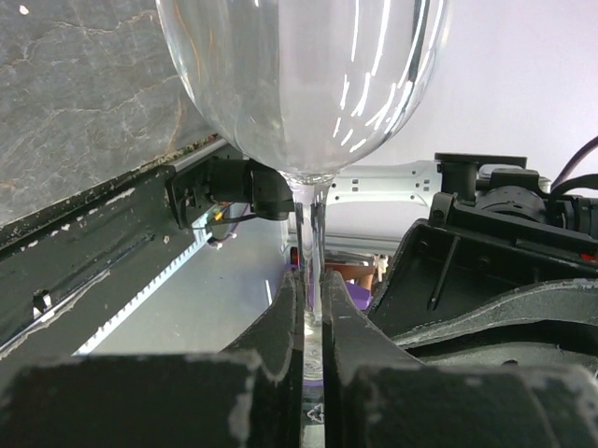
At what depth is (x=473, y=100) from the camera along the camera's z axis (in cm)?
71.6

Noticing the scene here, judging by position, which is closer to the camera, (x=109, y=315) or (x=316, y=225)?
(x=316, y=225)

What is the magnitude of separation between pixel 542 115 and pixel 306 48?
773 mm

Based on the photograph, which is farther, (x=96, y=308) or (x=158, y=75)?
(x=158, y=75)

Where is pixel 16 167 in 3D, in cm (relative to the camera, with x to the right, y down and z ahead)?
(-21.9, -4.4, 32.4)

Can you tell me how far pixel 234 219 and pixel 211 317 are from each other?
0.157 meters

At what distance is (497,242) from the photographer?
182mm

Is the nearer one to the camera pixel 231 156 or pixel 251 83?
pixel 251 83

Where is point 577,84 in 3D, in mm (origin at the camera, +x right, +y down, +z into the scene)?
(474, -237, 657)

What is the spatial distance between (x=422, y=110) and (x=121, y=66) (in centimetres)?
53.2

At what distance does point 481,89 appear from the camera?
2.307ft

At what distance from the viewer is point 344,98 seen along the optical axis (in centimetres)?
8.0

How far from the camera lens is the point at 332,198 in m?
0.538

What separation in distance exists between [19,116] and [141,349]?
279mm

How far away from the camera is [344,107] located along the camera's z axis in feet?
0.269

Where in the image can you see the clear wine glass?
(306, 84)

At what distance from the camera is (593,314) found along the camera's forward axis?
17.0 cm

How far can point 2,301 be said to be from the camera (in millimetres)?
319
